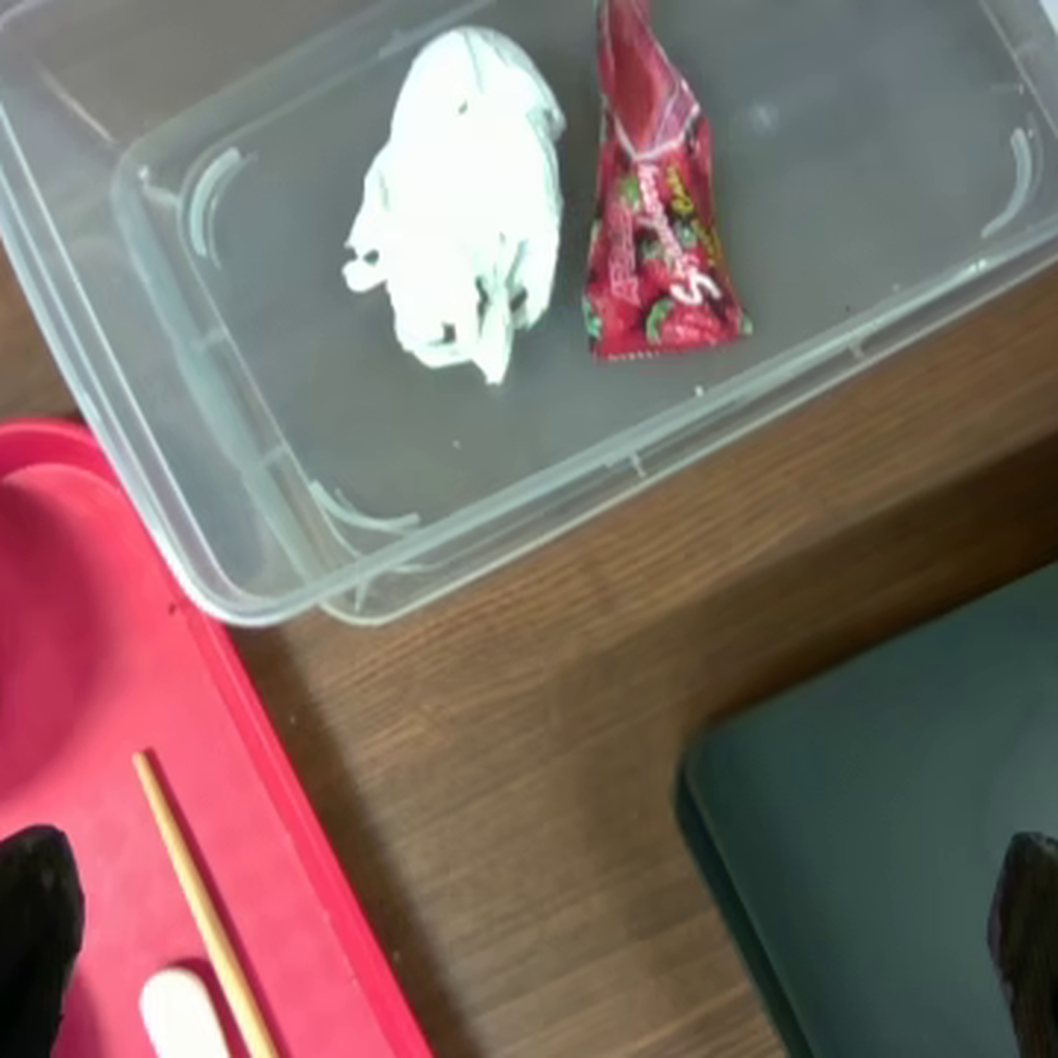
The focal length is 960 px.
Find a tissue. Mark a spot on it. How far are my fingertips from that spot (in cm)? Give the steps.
Where the fingertips would meet: pixel (533, 877), depth ≈ 9.5 cm
Tissue: pixel (459, 201), depth ≈ 30.2 cm
Ahead = object depth − fingertip depth = 30.2 − 9.5 = 20.7 cm
Right of the fingertips ≈ -2.4 cm
Down from the fingertips ≈ -13.8 cm
Straight-line distance = √(ahead² + right² + down²) = √(20.7² + (-2.4)² + (-13.8)²) = 25.0 cm
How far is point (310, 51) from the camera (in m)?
0.330
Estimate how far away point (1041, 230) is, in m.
0.312
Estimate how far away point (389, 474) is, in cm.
32.4
